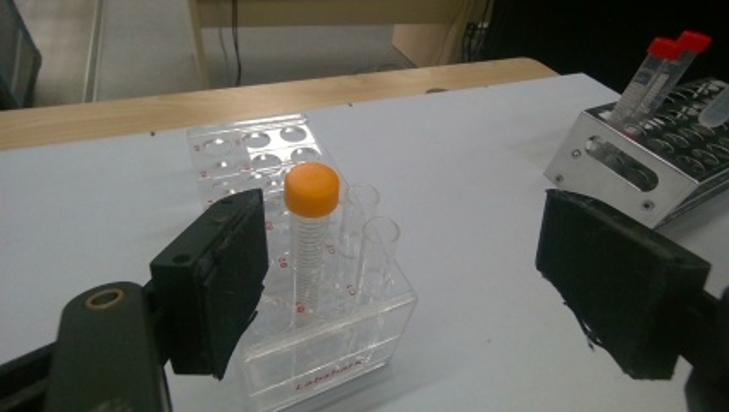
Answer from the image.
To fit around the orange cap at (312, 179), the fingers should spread 0.020 m.
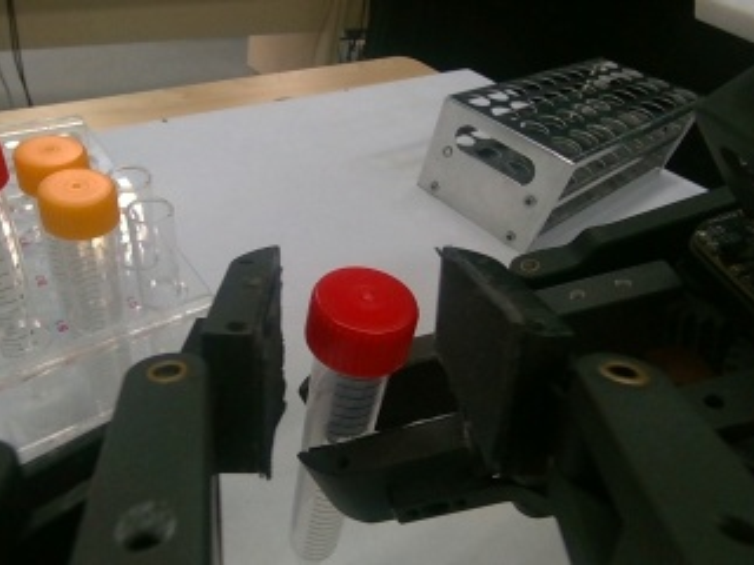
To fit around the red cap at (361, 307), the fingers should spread 0.020 m.
